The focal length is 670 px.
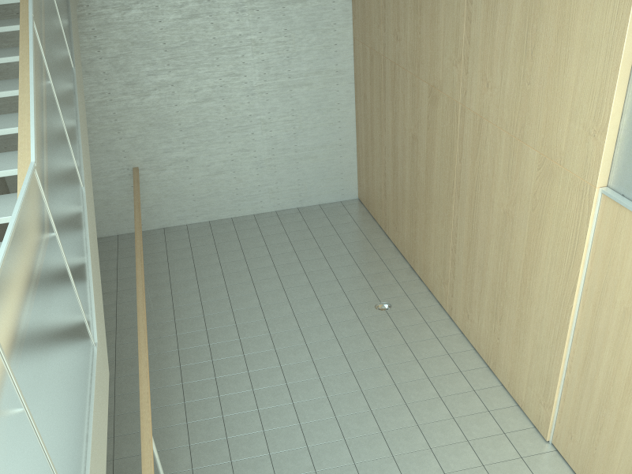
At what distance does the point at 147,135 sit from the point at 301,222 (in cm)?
227

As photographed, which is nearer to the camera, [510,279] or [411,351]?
[510,279]

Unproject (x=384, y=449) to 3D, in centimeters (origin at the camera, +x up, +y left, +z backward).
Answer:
(-168, -56, -527)

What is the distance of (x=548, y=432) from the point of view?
16.9ft

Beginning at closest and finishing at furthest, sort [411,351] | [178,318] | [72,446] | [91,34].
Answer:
[72,446] < [411,351] < [178,318] < [91,34]

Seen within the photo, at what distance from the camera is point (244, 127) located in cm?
985

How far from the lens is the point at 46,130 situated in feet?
13.6

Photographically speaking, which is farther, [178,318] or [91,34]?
[91,34]

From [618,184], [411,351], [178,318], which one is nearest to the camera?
[618,184]

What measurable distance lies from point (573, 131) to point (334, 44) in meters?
5.53

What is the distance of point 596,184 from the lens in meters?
4.43

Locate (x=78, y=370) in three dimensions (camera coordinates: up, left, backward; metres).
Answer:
(-0.63, 1.17, -3.29)

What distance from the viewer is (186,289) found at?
27.1 ft

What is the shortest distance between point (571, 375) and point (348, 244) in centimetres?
455

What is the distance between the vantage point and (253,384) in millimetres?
6283

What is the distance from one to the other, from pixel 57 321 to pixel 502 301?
3904 millimetres

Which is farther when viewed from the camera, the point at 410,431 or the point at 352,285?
the point at 352,285

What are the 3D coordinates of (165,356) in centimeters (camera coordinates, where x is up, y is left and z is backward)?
(-117, 155, -688)

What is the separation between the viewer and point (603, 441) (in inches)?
175

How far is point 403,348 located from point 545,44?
2.89 meters

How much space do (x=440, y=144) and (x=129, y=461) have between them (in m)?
4.16

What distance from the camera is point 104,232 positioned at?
32.5 ft

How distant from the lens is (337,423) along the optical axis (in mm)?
5631
